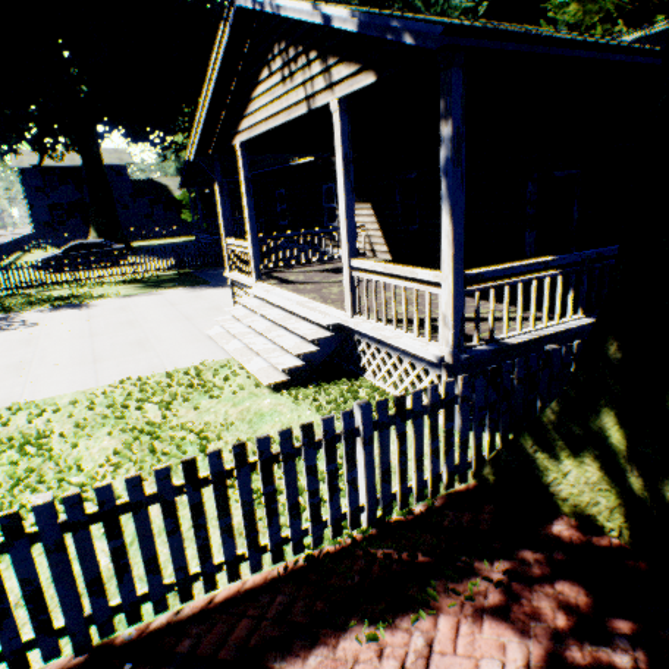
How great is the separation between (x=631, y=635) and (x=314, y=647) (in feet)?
7.30

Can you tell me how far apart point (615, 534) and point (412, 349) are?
307 centimetres

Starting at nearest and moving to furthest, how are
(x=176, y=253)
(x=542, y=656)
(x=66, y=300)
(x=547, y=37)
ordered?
(x=542, y=656), (x=547, y=37), (x=66, y=300), (x=176, y=253)

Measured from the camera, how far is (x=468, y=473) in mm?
5193

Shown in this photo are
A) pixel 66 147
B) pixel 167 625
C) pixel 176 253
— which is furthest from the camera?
pixel 66 147

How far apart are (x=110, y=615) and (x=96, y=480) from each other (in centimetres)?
250

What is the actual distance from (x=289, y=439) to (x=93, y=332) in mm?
10880

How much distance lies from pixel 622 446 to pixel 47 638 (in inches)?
182

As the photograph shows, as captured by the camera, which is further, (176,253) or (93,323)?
(176,253)

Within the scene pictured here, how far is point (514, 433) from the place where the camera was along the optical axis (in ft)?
17.1

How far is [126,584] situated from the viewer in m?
3.47

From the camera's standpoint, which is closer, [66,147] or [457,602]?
[457,602]

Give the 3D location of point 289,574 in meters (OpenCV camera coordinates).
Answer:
(-0.38, 2.03, 3.98)

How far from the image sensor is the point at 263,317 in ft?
34.8

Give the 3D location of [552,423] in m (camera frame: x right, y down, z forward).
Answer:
(2.06, 0.84, 4.46)

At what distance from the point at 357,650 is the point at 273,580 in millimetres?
962

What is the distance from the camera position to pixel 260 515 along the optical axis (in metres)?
4.82

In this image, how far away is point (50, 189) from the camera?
4896 centimetres

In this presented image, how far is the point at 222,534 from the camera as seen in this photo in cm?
376

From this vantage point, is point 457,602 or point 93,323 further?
point 93,323

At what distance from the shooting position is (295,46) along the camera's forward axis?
26.0 feet

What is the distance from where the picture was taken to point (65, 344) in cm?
1178

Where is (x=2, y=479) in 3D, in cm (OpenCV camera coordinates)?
(-415, 180, 584)
